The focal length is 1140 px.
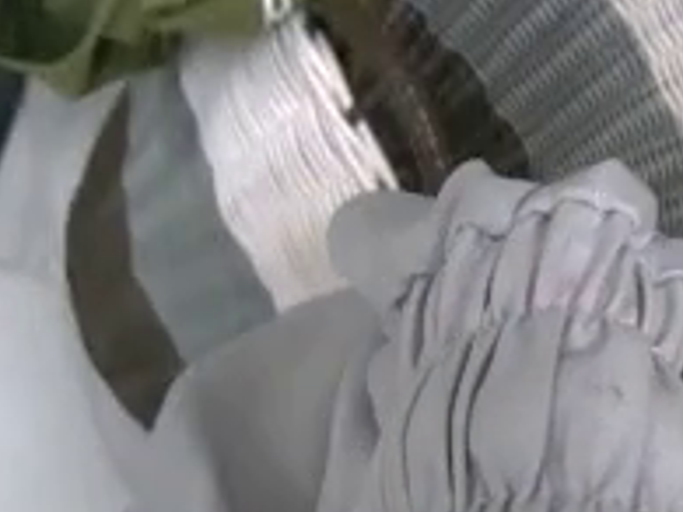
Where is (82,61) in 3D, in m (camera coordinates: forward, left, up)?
(0.516, 0.105, 0.080)

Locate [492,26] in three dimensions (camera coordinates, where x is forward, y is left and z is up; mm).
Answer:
(809, -108, 159)

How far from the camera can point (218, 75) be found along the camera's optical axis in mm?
519

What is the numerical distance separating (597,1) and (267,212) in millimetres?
319

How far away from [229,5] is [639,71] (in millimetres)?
369

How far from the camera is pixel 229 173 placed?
0.540m

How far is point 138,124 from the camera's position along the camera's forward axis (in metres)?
0.648

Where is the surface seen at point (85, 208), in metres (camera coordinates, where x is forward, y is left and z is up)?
(0.816, 0.167, 0.029)

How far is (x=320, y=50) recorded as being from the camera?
0.454m

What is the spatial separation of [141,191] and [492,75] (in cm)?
29.3

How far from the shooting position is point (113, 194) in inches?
28.93

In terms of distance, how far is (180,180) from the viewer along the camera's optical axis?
60.1 cm

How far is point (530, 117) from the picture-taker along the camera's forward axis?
2.688 feet

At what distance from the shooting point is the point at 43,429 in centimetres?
83.9

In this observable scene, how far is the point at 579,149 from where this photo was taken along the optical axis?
2.600 feet
